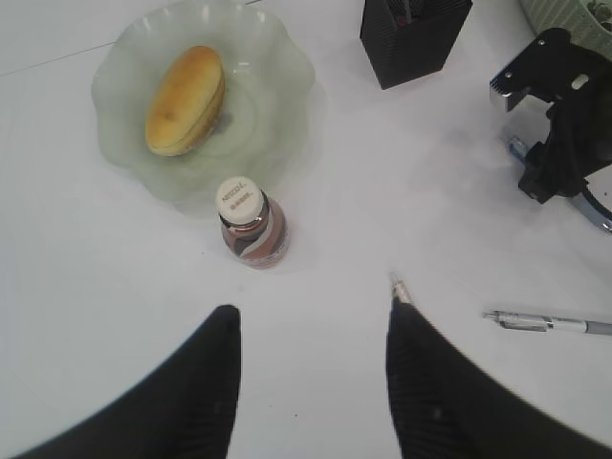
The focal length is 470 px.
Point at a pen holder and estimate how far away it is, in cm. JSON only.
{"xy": [408, 45], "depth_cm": 45.0}
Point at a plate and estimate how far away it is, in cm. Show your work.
Location: (260, 128)
Endpoints: (97, 115), (312, 83)
Size in pixels = sqrt((312 - 97)^2 + (115 - 83)^2) = 217 px
True size ≈ 21.2 cm
Distance = focal length * true size / size in pixels = 470 * 21.2 / 217 = 45.9 cm
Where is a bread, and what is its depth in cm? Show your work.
Location: (187, 100)
Endpoints: (161, 154), (214, 49)
Size in pixels = sqrt((214 - 161)^2 + (154 - 49)^2) = 118 px
True size ≈ 11.7 cm
Distance = focal length * true size / size in pixels = 470 * 11.7 / 118 = 46.6 cm
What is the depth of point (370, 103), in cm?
51.7
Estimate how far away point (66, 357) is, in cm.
45.7
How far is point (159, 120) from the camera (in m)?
0.45
